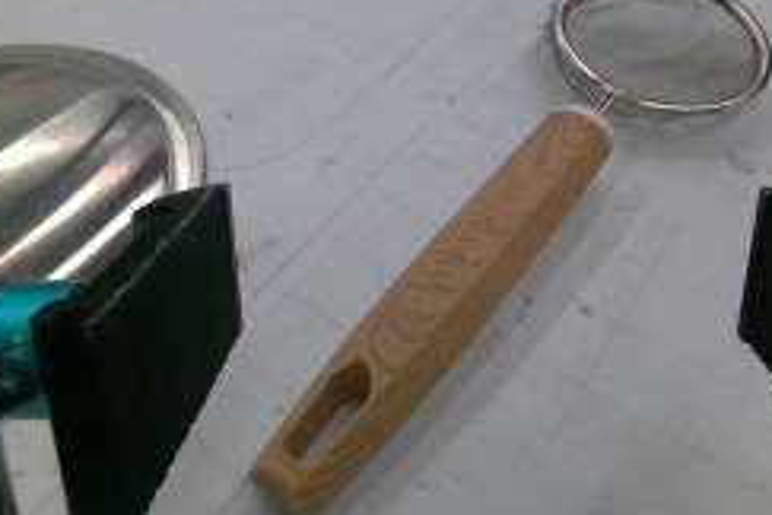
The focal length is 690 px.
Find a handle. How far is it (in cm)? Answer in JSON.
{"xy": [449, 300], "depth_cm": 15.0}
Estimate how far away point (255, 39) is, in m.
0.25
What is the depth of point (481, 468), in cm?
14.2
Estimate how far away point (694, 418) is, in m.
0.15
